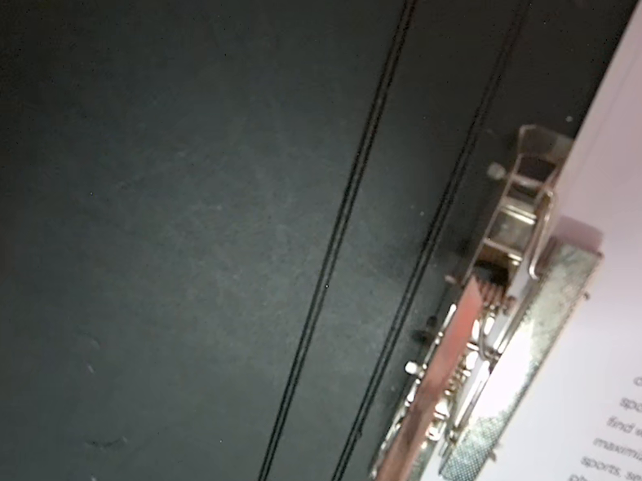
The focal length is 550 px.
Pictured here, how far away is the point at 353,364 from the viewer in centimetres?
13.7

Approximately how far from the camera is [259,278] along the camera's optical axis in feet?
0.430

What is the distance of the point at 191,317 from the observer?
14.1 centimetres

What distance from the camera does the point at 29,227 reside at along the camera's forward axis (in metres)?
0.139

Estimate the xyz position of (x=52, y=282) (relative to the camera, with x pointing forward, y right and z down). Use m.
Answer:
(0.145, -0.066, 0.010)

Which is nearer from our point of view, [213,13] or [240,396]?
[213,13]

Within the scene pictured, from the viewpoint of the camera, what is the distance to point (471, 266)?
118mm

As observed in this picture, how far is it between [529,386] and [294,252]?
0.207ft

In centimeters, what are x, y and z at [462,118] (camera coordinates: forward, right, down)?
(10.4, 2.8, -2.2)

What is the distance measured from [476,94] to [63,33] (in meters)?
0.083

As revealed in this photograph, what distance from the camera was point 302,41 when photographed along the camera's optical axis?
10.5 cm

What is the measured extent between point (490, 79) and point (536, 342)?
0.057 meters

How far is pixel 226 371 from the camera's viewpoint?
14.6cm

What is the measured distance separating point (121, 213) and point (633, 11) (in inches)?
4.43

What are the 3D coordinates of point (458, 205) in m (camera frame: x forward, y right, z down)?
(0.113, 0.029, -0.007)

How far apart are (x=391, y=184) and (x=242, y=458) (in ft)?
0.295

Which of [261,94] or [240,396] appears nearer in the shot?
[261,94]

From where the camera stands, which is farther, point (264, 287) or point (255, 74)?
point (264, 287)

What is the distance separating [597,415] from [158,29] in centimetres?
12.7

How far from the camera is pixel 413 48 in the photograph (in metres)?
0.101

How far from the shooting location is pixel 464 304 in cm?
11.6
